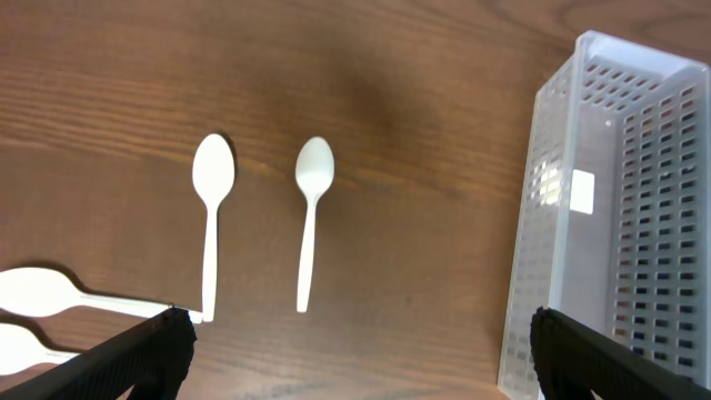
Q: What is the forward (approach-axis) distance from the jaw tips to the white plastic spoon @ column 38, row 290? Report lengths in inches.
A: Projected onto the approach axis, the distance from the fingertips to the white plastic spoon @ column 38, row 290 comes to 6.5 in.
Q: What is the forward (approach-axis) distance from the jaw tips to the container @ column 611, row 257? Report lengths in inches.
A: Projected onto the approach axis, the distance from the fingertips to the container comes to 9.2 in.
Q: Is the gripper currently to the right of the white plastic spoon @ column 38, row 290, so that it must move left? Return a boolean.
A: true
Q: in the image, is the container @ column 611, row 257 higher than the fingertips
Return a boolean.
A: True.
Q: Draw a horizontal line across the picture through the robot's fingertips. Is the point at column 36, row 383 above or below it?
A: The point at column 36, row 383 appears below the robot's fingertips in the picture.
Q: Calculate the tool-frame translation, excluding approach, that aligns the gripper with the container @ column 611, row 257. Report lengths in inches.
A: Aligning the claw with the container @ column 611, row 257 in the gripper's own frame takes 10.3 in to the right and 5.6 in down.
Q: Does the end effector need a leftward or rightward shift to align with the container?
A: In the photo, the container is found to the right of the gripper.
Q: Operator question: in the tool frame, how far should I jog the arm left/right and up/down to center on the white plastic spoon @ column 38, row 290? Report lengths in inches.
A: The in-plane displacement from the gripper axis to the white plastic spoon @ column 38, row 290 amounts to 10.6 in to the left and 5.1 in down.
